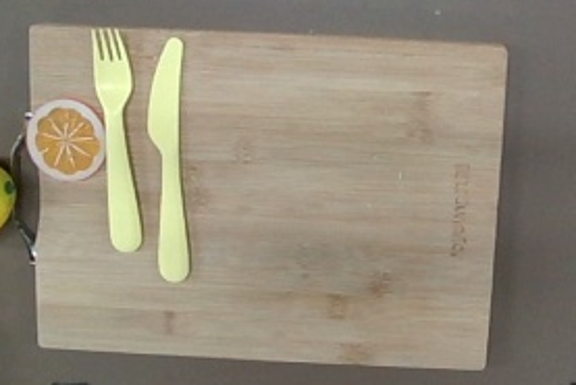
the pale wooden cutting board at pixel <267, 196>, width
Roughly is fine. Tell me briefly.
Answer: Close to 0.24 m.
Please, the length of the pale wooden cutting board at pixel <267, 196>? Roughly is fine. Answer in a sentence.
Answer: I'd put the pale wooden cutting board at pixel <267, 196> at 0.34 m.
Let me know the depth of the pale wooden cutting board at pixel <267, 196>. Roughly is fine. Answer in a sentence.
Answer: It's 0.57 m away.
